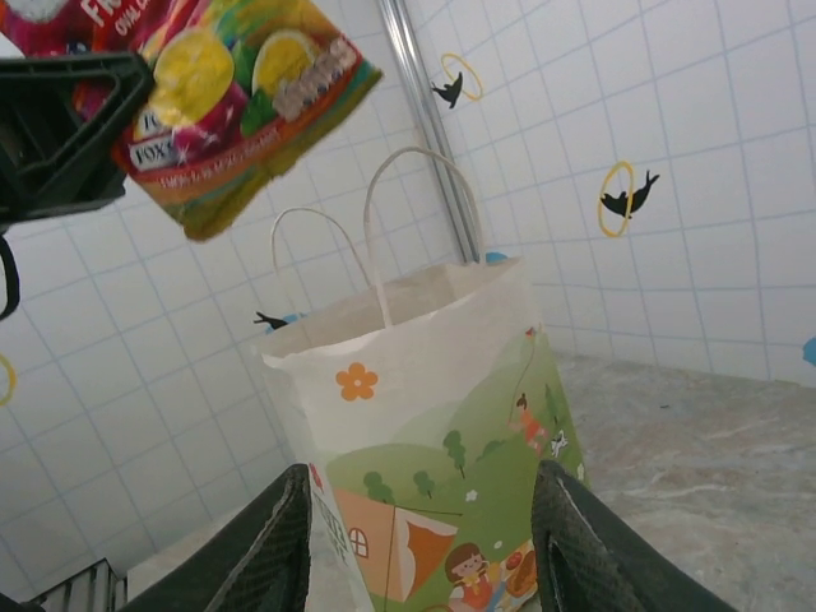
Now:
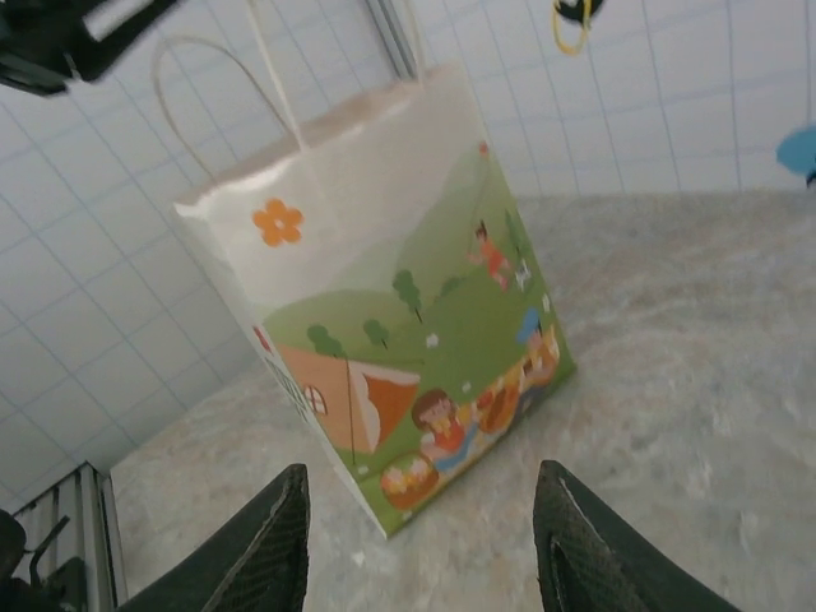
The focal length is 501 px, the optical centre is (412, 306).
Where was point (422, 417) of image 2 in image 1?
[454, 570]
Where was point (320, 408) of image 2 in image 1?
[362, 551]
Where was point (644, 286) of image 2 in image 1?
[674, 463]
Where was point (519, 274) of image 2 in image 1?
[555, 443]
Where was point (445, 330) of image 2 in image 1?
[484, 488]
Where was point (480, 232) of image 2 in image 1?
[520, 404]
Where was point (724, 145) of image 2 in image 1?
[753, 336]
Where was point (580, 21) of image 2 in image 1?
[623, 213]
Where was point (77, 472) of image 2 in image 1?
[93, 568]
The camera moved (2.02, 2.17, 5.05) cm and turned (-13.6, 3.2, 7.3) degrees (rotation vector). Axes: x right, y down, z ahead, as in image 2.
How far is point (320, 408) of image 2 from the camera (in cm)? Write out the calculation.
Same point in image 1: (362, 551)
Lens distortion: small
With the camera's turn undone = (362, 551) rotated by (13.6, -3.2, -7.3) degrees = (361, 423)
Parallax in x = 361 − 320 = 41 px
Pixels from centre = 361 − 412 = -51 px
Depth = (focal length × move right − pixels from centre × move ahead) / parallax = (501 × 2.02 − (-51) × 5.05) / 41 = (1012.02 − (-257.55)) / 41 = 1269.57 / 41 = 31.0 cm
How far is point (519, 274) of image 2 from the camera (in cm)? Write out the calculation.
Same point in image 1: (555, 443)
Lens distortion: small
With the camera's turn undone = (555, 443) rotated by (13.6, -3.2, -7.3) degrees = (529, 304)
Parallax in y = 304 − 274 = 30 px
Pixels from centre = 304 − 306 = -2 px
Depth = (focal length × move down − pixels from centre × move ahead) / parallax = (501 × 2.17 − (-2) × 5.05) / 30 = (1087.17 − (-10.1)) / 30 = 1097.27 / 30 = 36.6 cm
